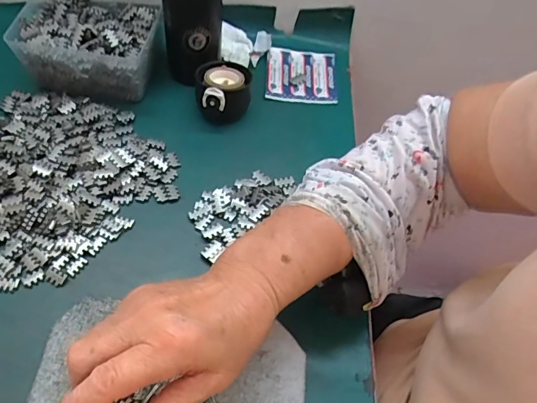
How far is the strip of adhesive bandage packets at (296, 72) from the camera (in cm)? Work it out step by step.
Edge pixels: (266, 75), (334, 75)
Physical size ≈ 8.4 cm
Size in pixels = 334 - 266 = 68 px
Focal length ≈ 430 px
Depth = focal length · physical size / size in pixels = 430 · 8.4 / 68 = 53.1 cm
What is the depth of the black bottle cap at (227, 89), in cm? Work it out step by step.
Edge pixels: (221, 61), (221, 125)
Physical size ≈ 7.2 cm
Size in pixels = 125 - 61 = 64 px
Depth = focal length · physical size / size in pixels = 430 · 7.2 / 64 = 48.4 cm
